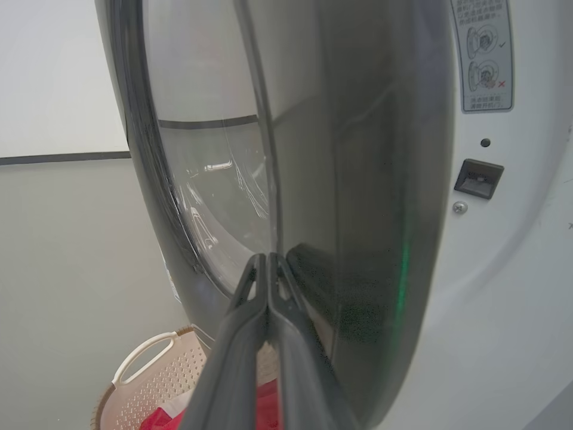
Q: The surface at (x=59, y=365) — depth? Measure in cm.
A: About 49.2 cm.
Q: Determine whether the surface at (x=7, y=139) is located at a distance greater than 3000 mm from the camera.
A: No.
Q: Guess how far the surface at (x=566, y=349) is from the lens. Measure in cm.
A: About 17.3 cm.
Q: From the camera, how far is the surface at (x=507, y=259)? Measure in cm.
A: About 18.0 cm.
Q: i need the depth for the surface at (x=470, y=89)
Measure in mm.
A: About 169 mm.
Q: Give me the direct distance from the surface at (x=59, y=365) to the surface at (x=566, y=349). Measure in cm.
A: About 68.9 cm.
